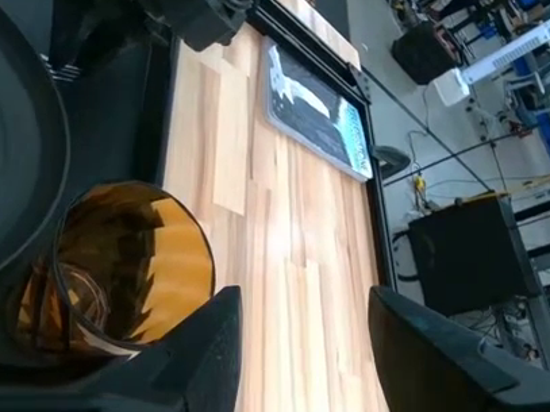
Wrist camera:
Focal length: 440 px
Prompt: With 38 cm more along my pointing direction, would I still be short of the cup? Write 1 for yes and 0 for no.
Response: 0

Prompt: Is the cup rightward of where the gripper currently is? Write 1 for yes and 0 for no.
Response: 0

